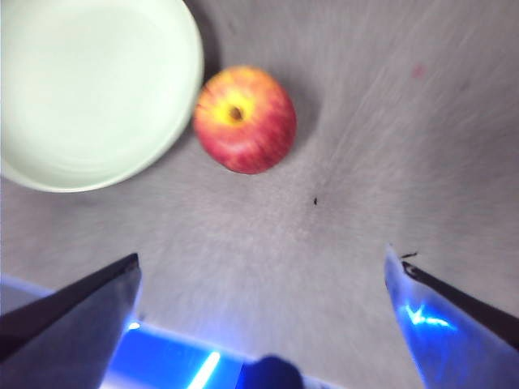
<question>how far the plate at (90, 90) from gripper fingers
Tell me briefly.</question>
<answer>Something like 259 millimetres.</answer>
<question>In the end effector's frame, what's the up/down move from the current aim to the apple at (245, 119)? Tell me briefly.</question>
<answer>Jog 31 millimetres up.</answer>
<question>Side of the apple at (245, 119) with respect to the end effector: left or right? Tell me briefly.</question>
<answer>That's left.</answer>
